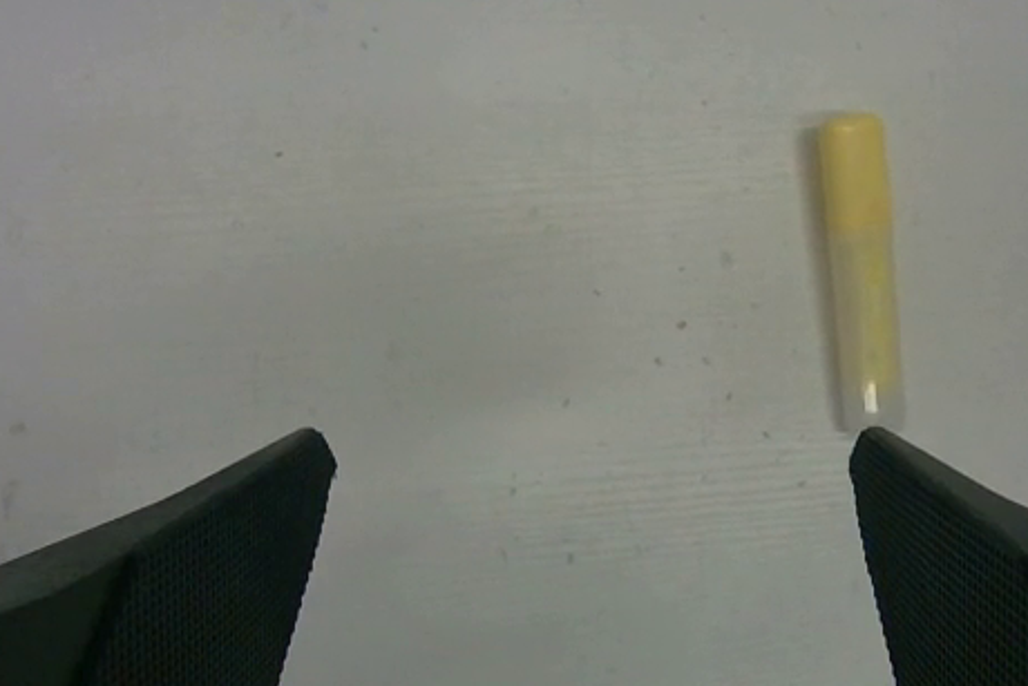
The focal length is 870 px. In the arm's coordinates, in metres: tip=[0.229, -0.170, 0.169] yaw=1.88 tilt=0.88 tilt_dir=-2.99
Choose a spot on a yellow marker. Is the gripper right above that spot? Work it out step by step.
Yellow marker: at (850, 139)
Going straight down, the gripper lands at: (513, 429)
Offset right in the picture ≈ 0.117 m
Offset up in the picture ≈ 0.103 m
Picture right, in the arm's axes = (cos(yaw), sin(yaw)) = (cos(1.88), sin(1.88)) = (-0.304, 0.953)
Picture up, in the arm's axes = (-sin(yaw), cos(yaw)) = (-0.953, -0.304)
Move = offset right × picture right + offset up × picture up = 0.117 × (-0.304, 0.953) + 0.103 × (-0.953, -0.304) = (-0.134, 0.080) m
Target = tip + move = (0.229, -0.170) + (-0.134, 0.080) = (0.095, -0.090) m
Length of the move = √((-0.134)² + 0.080²) = 0.156 m
Lined up (within 0.02 m)? 0.156 ≥ 0.02, so no
